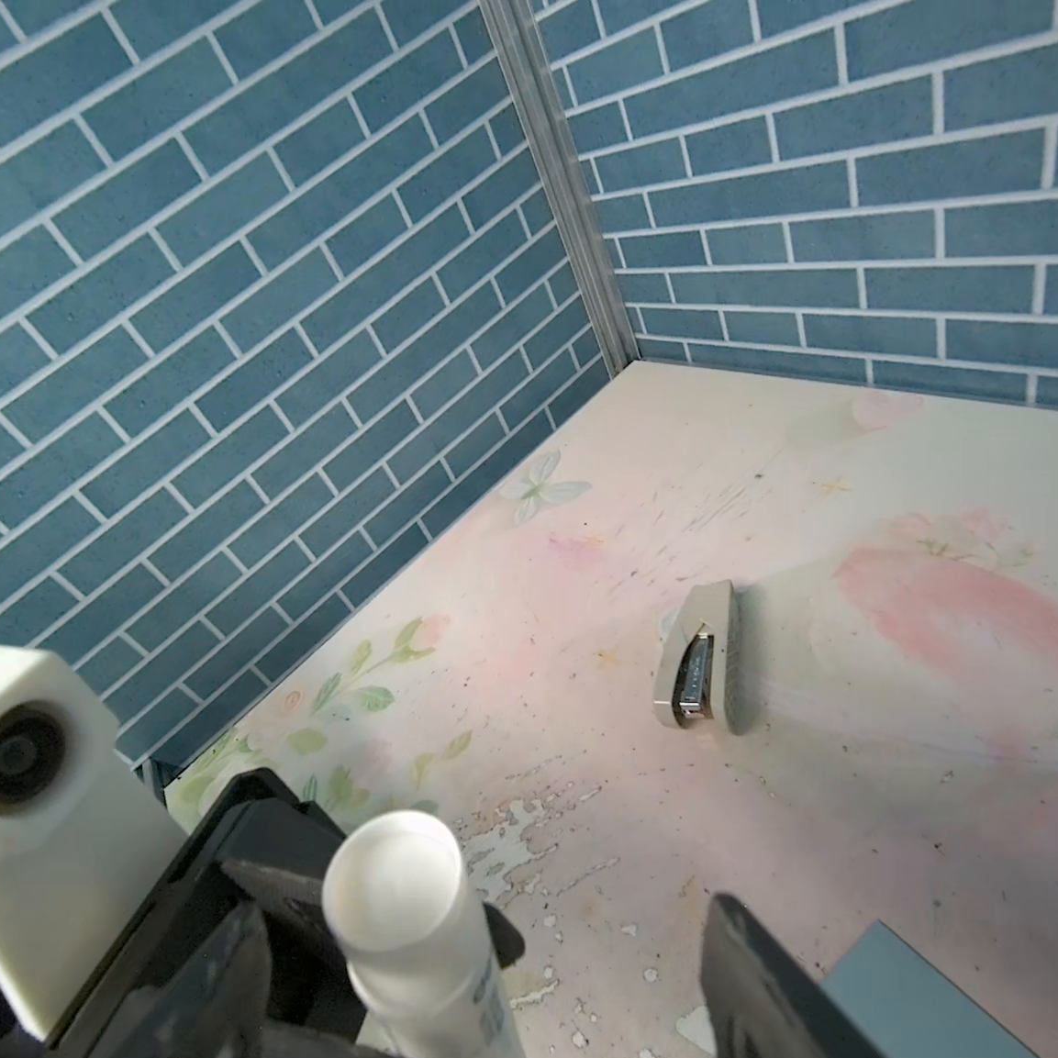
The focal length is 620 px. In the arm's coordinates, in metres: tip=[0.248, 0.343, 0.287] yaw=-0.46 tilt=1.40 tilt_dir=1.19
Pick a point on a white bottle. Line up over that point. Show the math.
White bottle: pixel (409, 896)
Going straight down, the gripper lands at: (469, 932)
Gap right in the image ≈ -0.008 m
Gap up in the image ≈ 0.006 m
Image right, in the arm's axes = (cos(yaw), sin(yaw)) = (cos(-0.46), sin(-0.46)) = (0.896, -0.444)
Image up, in the arm's axes = (-sin(yaw), cos(yaw)) = (0.444, 0.896)
Move = gap right × image right + gap up × image up = -0.008 × (0.896, -0.444) + 0.006 × (0.444, 0.896) = (-0.005, 0.009) m
New position = tip + move = (0.248, 0.343) + (-0.005, 0.009) = (0.243, 0.352) m
Length of the move = √((-0.005)² + 0.009²) = 0.010 m
Lined up to begin with (within 0.02 m)? 0.010 < 0.02, so yes
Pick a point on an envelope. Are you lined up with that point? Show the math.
Envelope: pixel (963, 1040)
Going straight down, the gripper lands at: (469, 932)
Gap right in the image ≈ 0.099 m
Gap up in the image ≈ 0.048 m (measured in the arm's xy plane; from this camera angle, the point appears below the landing spot)
Image right, in the arm's axes = (cos(yaw), sin(yaw)) = (cos(-0.46), sin(-0.46)) = (0.896, -0.444)
Image up, in the arm's axes = (-sin(yaw), cos(yaw)) = (0.444, 0.896)
Move = gap right × image right + gap up × image up = 0.099 × (0.896, -0.444) + 0.048 × (0.444, 0.896) = (0.110, -0.001) m
New position = tip + move = (0.248, 0.343) + (0.110, -0.001) = (0.358, 0.342) m
Length of the move = √(0.110² + (-0.001)²) = 0.110 m
Lined up (within 0.02 m)? 0.110 ≥ 0.02, so no
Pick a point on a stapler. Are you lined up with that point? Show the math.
Stapler: pixel (706, 668)
Going straight down, the gripper lands at: (469, 932)
Gap right in the image ≈ 0.057 m
Gap up in the image ≈ 0.244 m
Image right, in the arm's axes = (cos(yaw), sin(yaw)) = (cos(-0.46), sin(-0.46)) = (0.896, -0.444)
Image up, in the arm's axes = (-sin(yaw), cos(yaw)) = (0.444, 0.896)
Move = gap right × image right + gap up × image up = 0.057 × (0.896, -0.444) + 0.244 × (0.444, 0.896) = (0.159, 0.193) m
New position = tip + move = (0.248, 0.343) + (0.159, 0.193) = (0.407, 0.536) m
Length of the move = √(0.159² + 0.193²) = 0.250 m
Lined up (within 0.02 m)? 0.250 ≥ 0.02, so no
